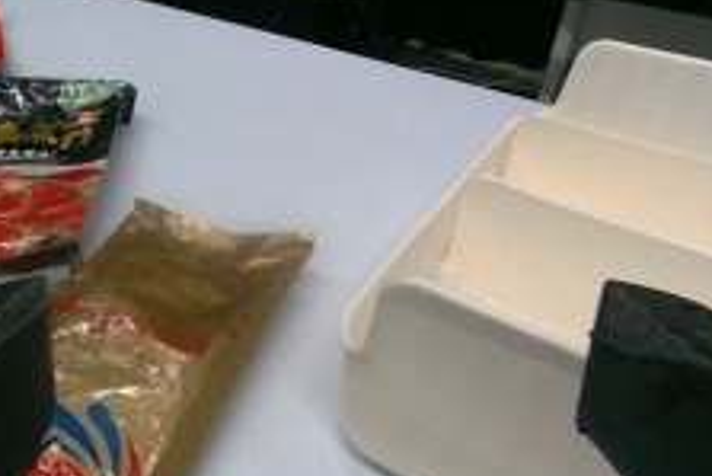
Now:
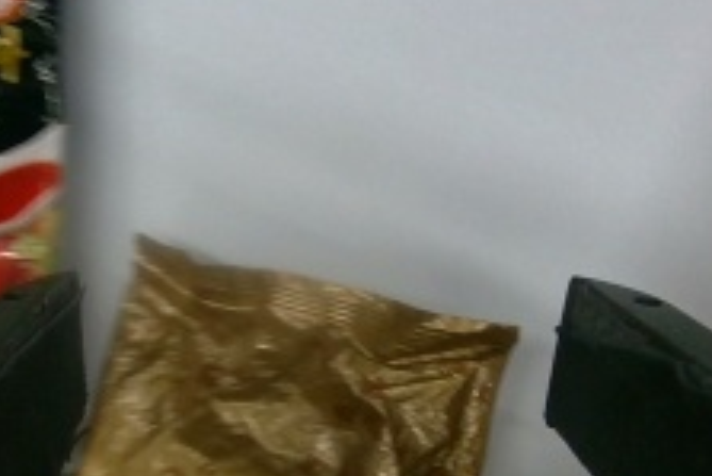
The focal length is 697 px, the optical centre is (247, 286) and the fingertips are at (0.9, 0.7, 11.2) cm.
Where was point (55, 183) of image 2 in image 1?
[99, 175]
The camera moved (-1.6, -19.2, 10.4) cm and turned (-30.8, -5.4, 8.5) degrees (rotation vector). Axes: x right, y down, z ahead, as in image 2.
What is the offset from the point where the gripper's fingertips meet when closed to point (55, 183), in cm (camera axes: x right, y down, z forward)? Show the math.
Same point in image 1: (99, 175)
Lens distortion: small
With the camera's turn undone = (99, 175) rotated by (30.8, 5.4, -8.5) degrees = (86, -259)
Shift in y = -259 - 183 = -442 px
Pixels from centre = -259 - 286 = -545 px
Depth = (focal length * move down - pixels from centre * move ahead) / shift = (697 * (-19.2) - (-545) * 10.4) / (-442) = (-13382.4 - (-5668)) / (-442) = -7714.4 / (-442) = 17.5 cm
Right of the camera = (x - centre x) * depth / focal length = (55 - 247) * 17.5 / 697 = -4.8 cm
Down from the camera = (y - centre y) * depth / focal length = (183 - 286) * 17.5 / 697 = -2.6 cm
Offset = (right, down, depth) - fingertips = (-4.8, -2.6, 17.5) - (0.9, 0.7, 11.2) = (-5.7, -3.3, 6.3) cm
Between the fingers? no
